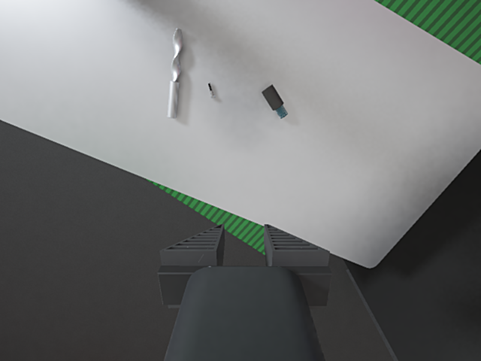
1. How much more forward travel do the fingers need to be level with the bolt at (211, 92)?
about 19.2 cm
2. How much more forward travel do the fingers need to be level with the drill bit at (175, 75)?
about 18.7 cm
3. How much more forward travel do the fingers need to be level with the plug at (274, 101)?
about 18.2 cm
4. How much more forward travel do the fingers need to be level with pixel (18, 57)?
about 19.7 cm
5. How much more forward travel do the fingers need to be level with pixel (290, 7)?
about 19.2 cm
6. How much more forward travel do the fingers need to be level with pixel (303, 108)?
about 19.7 cm
